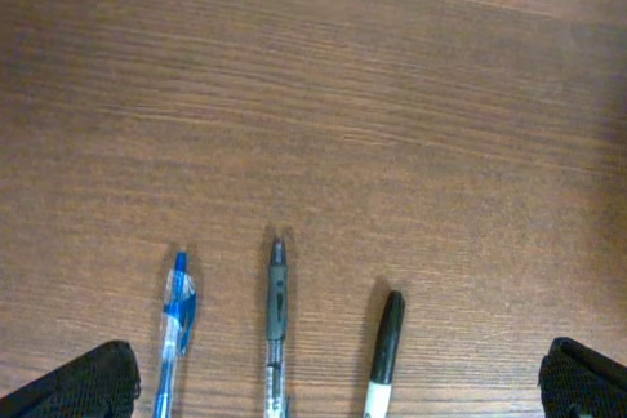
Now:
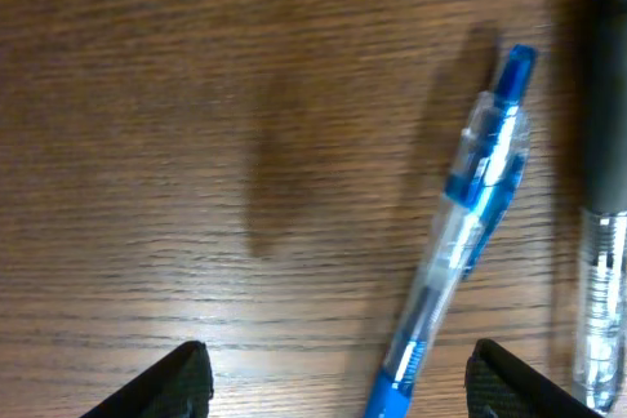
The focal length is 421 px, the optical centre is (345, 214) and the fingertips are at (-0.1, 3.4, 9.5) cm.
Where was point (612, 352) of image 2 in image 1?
out of view
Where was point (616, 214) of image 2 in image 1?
[276, 340]
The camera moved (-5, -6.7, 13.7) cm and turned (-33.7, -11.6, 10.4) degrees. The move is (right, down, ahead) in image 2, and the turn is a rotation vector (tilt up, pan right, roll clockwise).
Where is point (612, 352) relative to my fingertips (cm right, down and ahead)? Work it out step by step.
In image 1: out of view, so can't triangulate
Depth ≈ 10.9 cm
Right of the camera = (x - centre x) * depth / focal length = (612 - 345) * 10.9 / 421 = 6.9 cm
Down from the camera = (y - centre y) * depth / focal length = (352 - 214) * 10.9 / 421 = 3.6 cm
From the fingertips = (right, down, depth) - fingertips = (6.9, 3.6, 10.9) - (-0.1, 3.4, 9.5) = (7.0, 0.2, 1.4) cm
Between the fingers? no
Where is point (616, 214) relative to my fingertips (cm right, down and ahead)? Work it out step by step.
In image 1: (276, 340)
Lens distortion: small
Without the rotation = (276, 340) rotated by (33.7, 11.6, -10.4) degrees = (364, 88)
Shift in x = 364 - 616 = -252 px
Pixels from centre = 364 - 345 = 19 px
Depth = (focal length * move right - pixels from centre * move ahead) / shift = (421 * (-5) - 19 * 13.7) / (-252) = (-2105 - 260.3) / (-252) = -2365.3 / (-252) = 9.4 cm
Right of the camera = (x - centre x) * depth / focal length = (616 - 345) * 9.4 / 421 = 6.1 cm
Down from the camera = (y - centre y) * depth / focal length = (214 - 214) * 9.4 / 421 = 0.0 cm
From the fingertips = (right, down, depth) - fingertips = (6.1, 0.0, 9.4) - (-0.1, 3.4, 9.5) = (6.2, -3.4, -0.1) cm
Between the fingers? no
